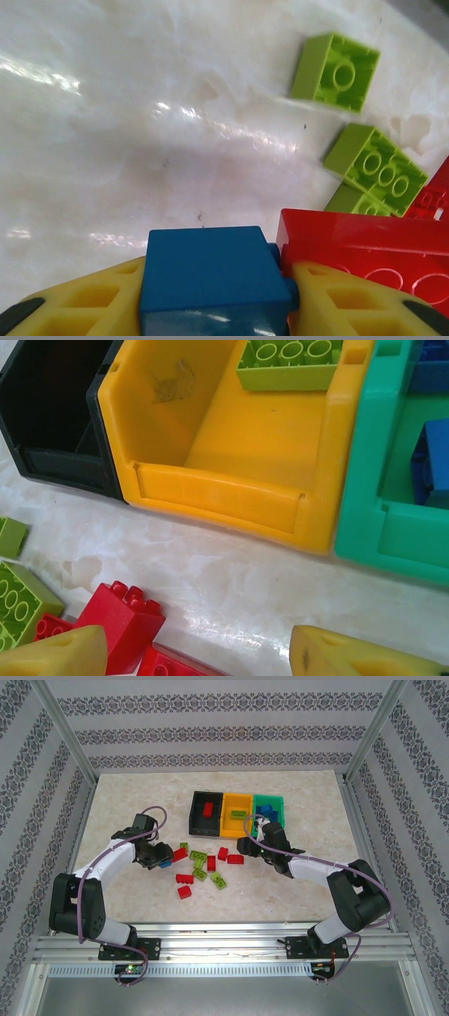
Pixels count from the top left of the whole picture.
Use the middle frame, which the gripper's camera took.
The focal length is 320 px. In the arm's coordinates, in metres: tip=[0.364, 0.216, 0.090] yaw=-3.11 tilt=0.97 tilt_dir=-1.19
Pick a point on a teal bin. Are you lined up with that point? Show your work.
Teal bin: pixel (365, 488)
Spot straight below the gripper: (268, 651)
Gap right in the picture ≈ 0.055 m
Gap up in the picture ≈ 0.050 m
Picture right, in the arm's axes = (cos(yaw), sin(yaw)) = (cos(-3.11), sin(-3.11)) = (-1.000, -0.032)
Picture up, in the arm's axes = (-sin(yaw), cos(yaw)) = (0.032, -1.000)
Move = gap right × picture right + gap up × picture up = 0.055 × (-1.000, -0.032) + 0.050 × (0.032, -1.000) = (-0.053, -0.052) m
New position = tip + move = (0.364, 0.216) + (-0.053, -0.052) = (0.311, 0.164) m
Length of the move = √((-0.053)² + (-0.052)²) = 0.074 m
Lined up (within 0.02 m)? 0.074 ≥ 0.02, so no
